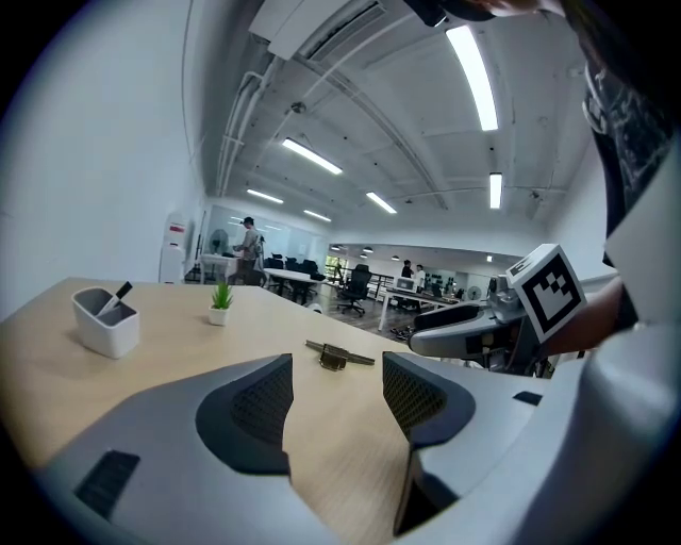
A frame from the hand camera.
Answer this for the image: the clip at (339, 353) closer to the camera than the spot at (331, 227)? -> Yes
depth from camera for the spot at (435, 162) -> ~2.69m
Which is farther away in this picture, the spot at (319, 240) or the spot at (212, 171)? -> The spot at (319, 240)
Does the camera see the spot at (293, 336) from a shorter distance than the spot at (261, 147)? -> Yes
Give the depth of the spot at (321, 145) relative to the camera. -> ~3.15m
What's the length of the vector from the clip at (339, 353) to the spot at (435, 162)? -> ~4.04m
